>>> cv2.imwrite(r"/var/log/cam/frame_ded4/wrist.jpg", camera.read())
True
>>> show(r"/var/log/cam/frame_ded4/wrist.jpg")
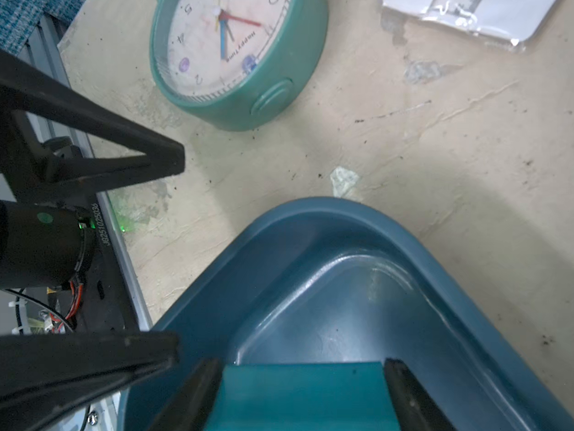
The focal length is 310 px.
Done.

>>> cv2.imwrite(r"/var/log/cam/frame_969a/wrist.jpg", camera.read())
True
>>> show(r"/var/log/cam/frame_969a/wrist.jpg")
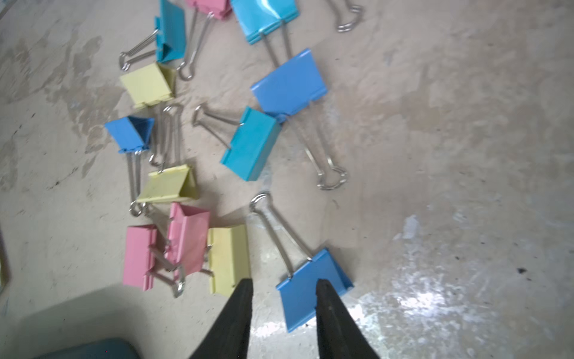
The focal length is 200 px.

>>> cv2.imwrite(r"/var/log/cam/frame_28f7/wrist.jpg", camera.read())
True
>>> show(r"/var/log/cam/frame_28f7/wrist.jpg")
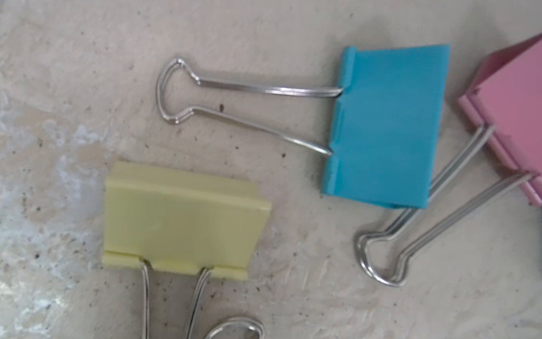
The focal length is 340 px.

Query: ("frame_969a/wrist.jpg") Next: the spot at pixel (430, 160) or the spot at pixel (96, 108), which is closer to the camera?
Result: The spot at pixel (430, 160).
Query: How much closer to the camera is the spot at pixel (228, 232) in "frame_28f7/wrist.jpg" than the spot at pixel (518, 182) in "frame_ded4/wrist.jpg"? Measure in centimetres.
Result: 2.7 centimeters.
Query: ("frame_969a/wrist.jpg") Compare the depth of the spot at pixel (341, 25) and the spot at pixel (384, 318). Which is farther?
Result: The spot at pixel (341, 25).
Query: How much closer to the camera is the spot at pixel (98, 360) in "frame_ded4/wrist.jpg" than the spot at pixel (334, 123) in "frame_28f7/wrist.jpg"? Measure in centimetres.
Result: 3.8 centimeters.
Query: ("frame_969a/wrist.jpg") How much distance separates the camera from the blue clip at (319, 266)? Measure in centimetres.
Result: 15.4 centimeters.
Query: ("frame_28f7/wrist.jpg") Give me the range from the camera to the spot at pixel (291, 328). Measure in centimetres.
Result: 13.1 centimeters.
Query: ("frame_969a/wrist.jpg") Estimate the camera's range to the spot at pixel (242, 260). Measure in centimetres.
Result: 16.9 centimeters.
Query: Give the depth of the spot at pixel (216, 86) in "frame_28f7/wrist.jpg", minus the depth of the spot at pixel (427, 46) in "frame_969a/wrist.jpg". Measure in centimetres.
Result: -2.6 centimeters.
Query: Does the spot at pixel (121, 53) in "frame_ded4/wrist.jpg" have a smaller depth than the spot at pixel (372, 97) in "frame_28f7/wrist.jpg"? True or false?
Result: False.
